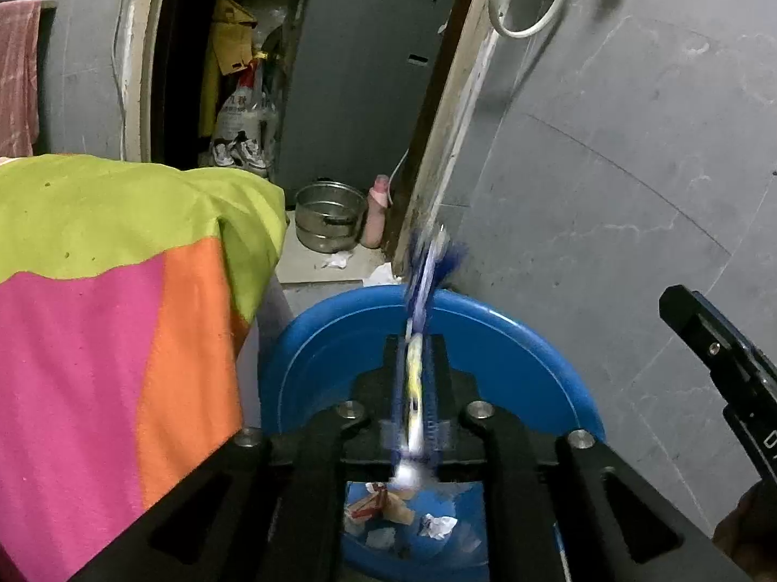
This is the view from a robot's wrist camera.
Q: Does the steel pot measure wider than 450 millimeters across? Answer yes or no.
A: No
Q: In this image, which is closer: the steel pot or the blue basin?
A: blue basin
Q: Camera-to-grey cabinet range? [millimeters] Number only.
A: 920
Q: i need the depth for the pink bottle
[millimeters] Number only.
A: 1002
